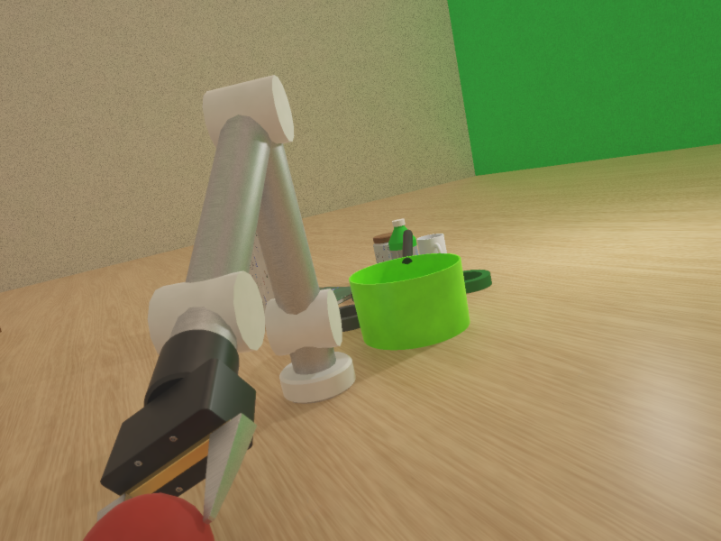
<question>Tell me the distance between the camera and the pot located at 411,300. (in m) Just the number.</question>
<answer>0.807</answer>
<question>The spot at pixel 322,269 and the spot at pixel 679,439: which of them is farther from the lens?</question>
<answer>spot at pixel 322,269</answer>
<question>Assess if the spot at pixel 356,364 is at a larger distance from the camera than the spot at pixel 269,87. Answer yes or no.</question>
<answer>yes</answer>
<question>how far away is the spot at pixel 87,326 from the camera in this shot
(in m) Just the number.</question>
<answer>1.580</answer>
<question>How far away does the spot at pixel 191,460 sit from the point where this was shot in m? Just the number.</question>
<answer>0.358</answer>
